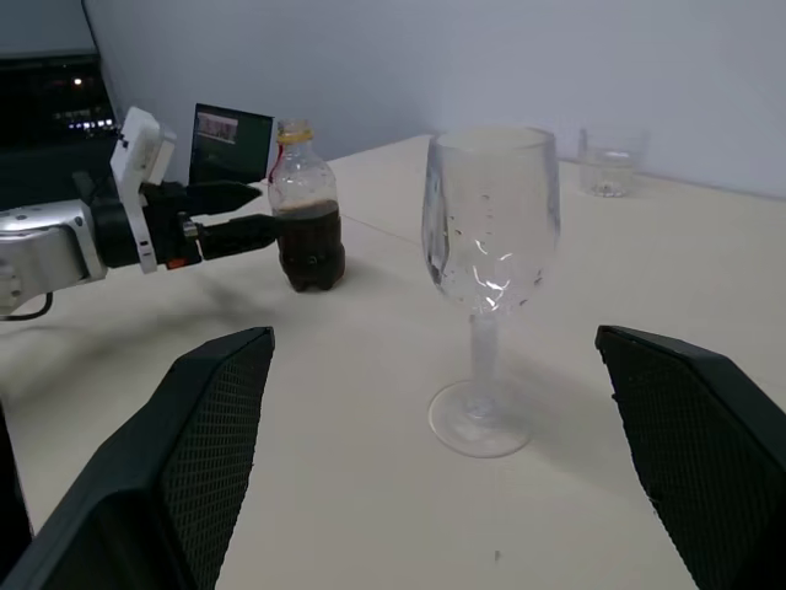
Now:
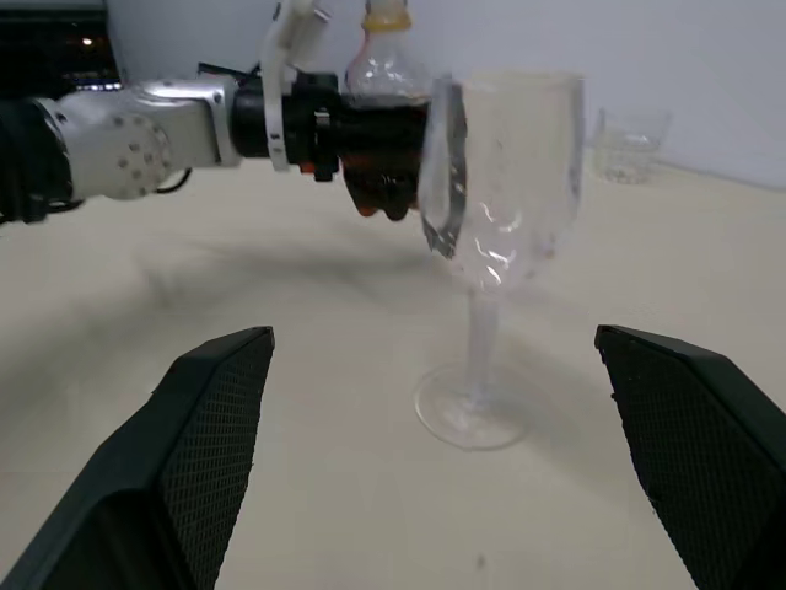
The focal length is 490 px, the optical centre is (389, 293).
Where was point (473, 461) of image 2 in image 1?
[486, 469]
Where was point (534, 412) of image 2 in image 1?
[539, 421]
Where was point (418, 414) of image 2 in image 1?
[432, 429]
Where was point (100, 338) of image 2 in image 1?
[131, 375]
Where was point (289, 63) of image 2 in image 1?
moved
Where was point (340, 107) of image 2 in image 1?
moved
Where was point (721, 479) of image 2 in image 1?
on the gripper
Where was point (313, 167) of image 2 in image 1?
moved
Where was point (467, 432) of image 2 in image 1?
[478, 442]
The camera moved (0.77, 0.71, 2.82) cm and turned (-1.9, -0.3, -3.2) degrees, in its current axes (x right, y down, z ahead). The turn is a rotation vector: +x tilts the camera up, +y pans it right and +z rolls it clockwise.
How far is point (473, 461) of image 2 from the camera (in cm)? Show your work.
In image 1: (486, 469)
Lens distortion: small
Without the rotation = (486, 469) rotated by (1.9, 0.3, 3.2) degrees = (478, 456)
Shift in x = 478 - 473 = 5 px, too small to triangulate
Depth by eye ≈ 25.3 cm
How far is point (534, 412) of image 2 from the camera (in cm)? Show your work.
In image 1: (539, 421)
Lens distortion: small
Without the rotation = (539, 421) rotated by (1.9, 0.3, 3.2) degrees = (534, 412)
Shift in x = 534 - 534 = 0 px, too small to triangulate
Depth by eye ≈ 28.0 cm
